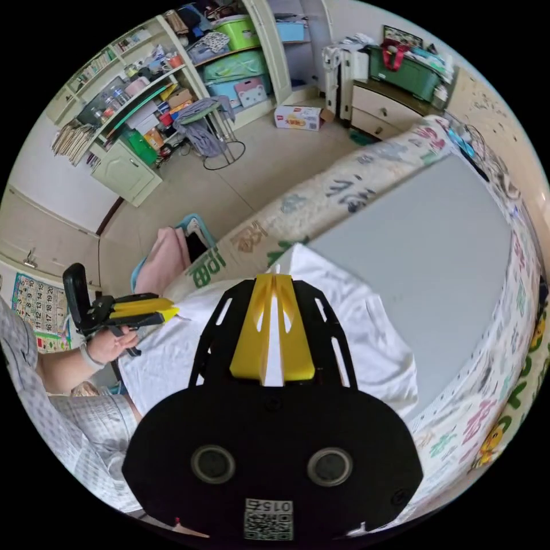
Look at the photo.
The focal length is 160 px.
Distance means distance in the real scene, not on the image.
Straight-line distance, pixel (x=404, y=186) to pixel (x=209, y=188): 1213 mm.
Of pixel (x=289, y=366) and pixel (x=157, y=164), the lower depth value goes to pixel (x=289, y=366).
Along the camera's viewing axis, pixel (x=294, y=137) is 1033 mm out.
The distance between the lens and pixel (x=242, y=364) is 61 mm.
